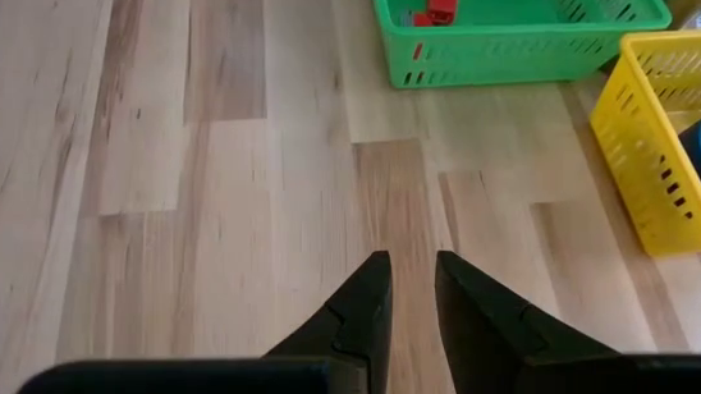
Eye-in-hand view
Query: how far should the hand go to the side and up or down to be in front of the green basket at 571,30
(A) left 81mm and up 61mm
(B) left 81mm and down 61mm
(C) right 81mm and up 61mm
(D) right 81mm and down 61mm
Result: C
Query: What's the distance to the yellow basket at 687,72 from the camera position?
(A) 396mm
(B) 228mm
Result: B
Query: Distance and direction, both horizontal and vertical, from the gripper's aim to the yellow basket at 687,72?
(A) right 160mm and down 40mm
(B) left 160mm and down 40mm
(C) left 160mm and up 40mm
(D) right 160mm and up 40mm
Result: D
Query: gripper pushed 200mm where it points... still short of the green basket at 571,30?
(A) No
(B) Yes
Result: A
